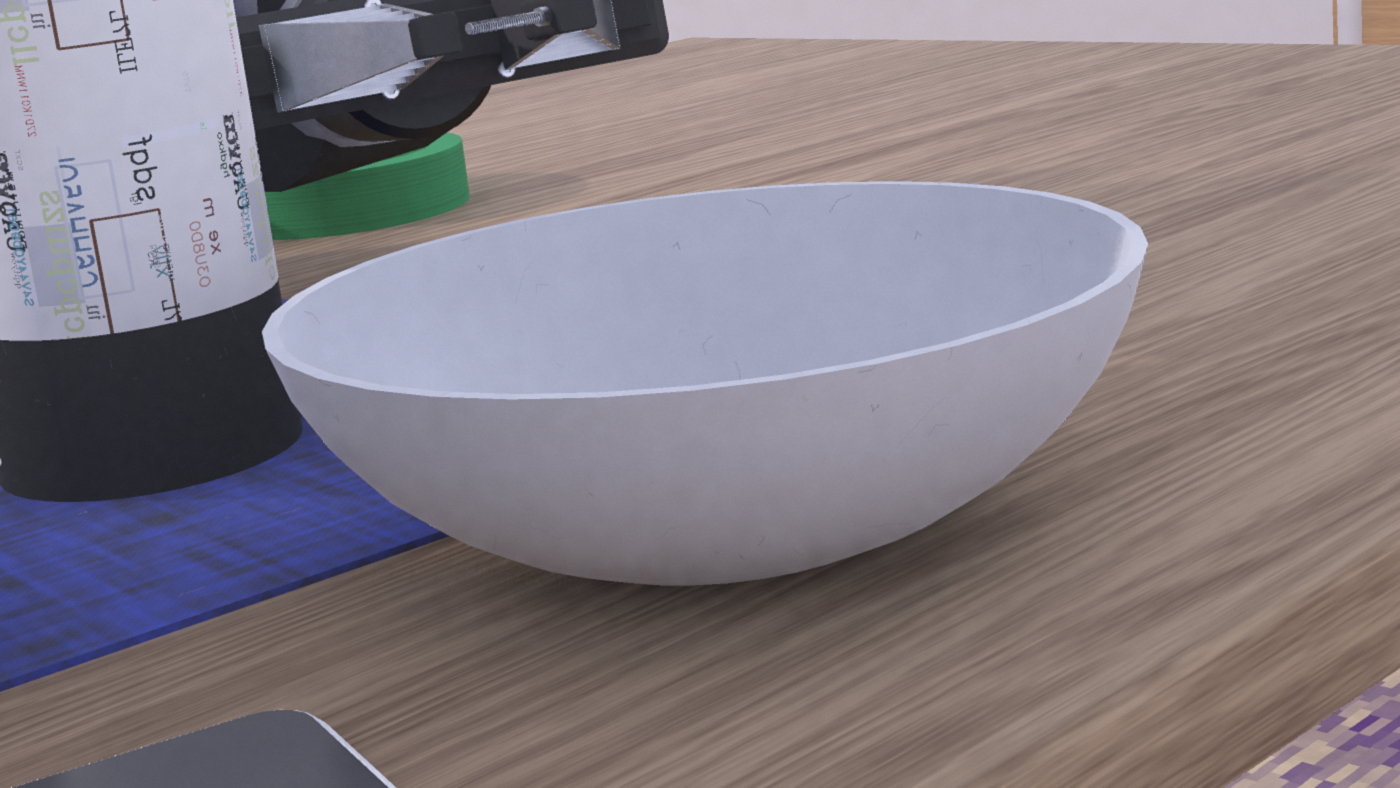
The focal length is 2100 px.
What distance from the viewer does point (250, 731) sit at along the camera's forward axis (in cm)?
34.3

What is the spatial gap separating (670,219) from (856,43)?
2.414 ft

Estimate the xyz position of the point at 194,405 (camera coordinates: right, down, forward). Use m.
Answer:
(-0.120, 0.003, 0.498)

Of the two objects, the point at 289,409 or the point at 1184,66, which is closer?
the point at 289,409

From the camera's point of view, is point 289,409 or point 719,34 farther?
point 719,34

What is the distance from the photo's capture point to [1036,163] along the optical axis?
796mm

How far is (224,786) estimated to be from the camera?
1.062 feet

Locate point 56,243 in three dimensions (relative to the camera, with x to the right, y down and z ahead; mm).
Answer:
(-147, -34, 480)

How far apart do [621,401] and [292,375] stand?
7.6 centimetres

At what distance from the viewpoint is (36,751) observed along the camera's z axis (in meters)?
0.365

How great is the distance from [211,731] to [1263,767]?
1.948 m

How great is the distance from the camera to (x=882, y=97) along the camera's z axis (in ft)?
3.286

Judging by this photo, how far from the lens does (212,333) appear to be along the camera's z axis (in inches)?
19.61

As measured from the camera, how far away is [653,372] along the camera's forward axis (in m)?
0.494

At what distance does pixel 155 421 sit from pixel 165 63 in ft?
0.274

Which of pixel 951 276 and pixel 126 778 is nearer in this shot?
pixel 126 778

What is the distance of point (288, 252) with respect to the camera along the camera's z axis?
2.570ft
